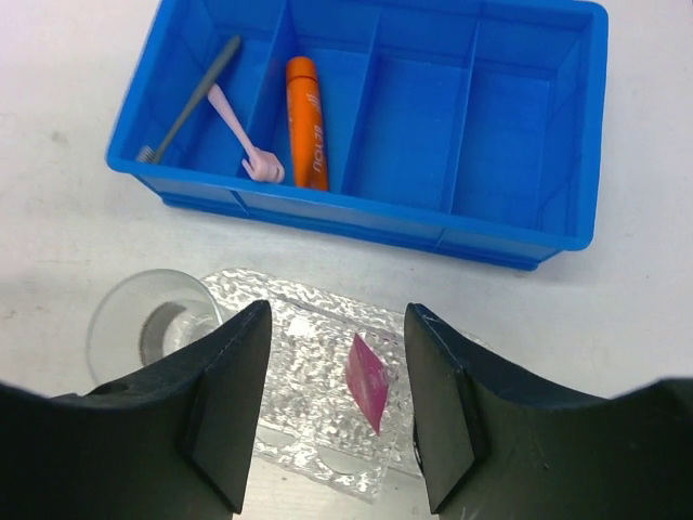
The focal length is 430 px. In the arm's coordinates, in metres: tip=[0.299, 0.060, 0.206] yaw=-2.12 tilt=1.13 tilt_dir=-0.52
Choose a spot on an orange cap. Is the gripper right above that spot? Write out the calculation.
Orange cap: at (299, 67)
Where the gripper would land: (357, 347)
Gap right in the picture ≈ -0.048 m
Gap up in the picture ≈ 0.241 m
Picture right, in the arm's axes = (cos(yaw), sin(yaw)) = (cos(-2.12), sin(-2.12)) = (-0.522, -0.853)
Picture up, in the arm's axes = (-sin(yaw), cos(yaw)) = (0.853, -0.522)
Move = gap right × picture right + gap up × picture up = -0.048 × (-0.522, -0.853) + 0.241 × (0.853, -0.522) = (0.231, -0.085) m
Target = tip + move = (0.299, 0.060) + (0.231, -0.085) = (0.530, -0.025) m
Distance to move = √(0.231² + (-0.085)²) = 0.246 m
Lined up (within 0.02 m)? 0.246 ≥ 0.02, so no
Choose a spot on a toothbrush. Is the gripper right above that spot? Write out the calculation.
Toothbrush: at (147, 156)
Where the gripper would land: (357, 347)
Gap right in the picture ≈ -0.162 m
Gap up in the picture ≈ 0.145 m
Picture right, in the arm's axes = (cos(yaw), sin(yaw)) = (cos(-2.12), sin(-2.12)) = (-0.522, -0.853)
Picture up, in the arm's axes = (-sin(yaw), cos(yaw)) = (0.853, -0.522)
Move = gap right × picture right + gap up × picture up = -0.162 × (-0.522, -0.853) + 0.145 × (0.853, -0.522) = (0.208, 0.062) m
Target = tip + move = (0.299, 0.060) + (0.208, 0.062) = (0.507, 0.122) m
Distance to move = √(0.208² + 0.062²) = 0.217 m
Lined up (within 0.02 m)? 0.217 ≥ 0.02, so no
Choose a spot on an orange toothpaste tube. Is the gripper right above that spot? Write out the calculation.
Orange toothpaste tube: at (306, 134)
Where the gripper would land: (357, 347)
Gap right in the picture ≈ -0.040 m
Gap up in the picture ≈ 0.174 m
Picture right, in the arm's axes = (cos(yaw), sin(yaw)) = (cos(-2.12), sin(-2.12)) = (-0.522, -0.853)
Picture up, in the arm's axes = (-sin(yaw), cos(yaw)) = (0.853, -0.522)
Move = gap right × picture right + gap up × picture up = -0.040 × (-0.522, -0.853) + 0.174 × (0.853, -0.522) = (0.169, -0.057) m
Target = tip + move = (0.299, 0.060) + (0.169, -0.057) = (0.468, 0.003) m
Distance to move = √(0.169² + (-0.057)²) = 0.178 m
Lined up (within 0.02 m)? 0.178 ≥ 0.02, so no
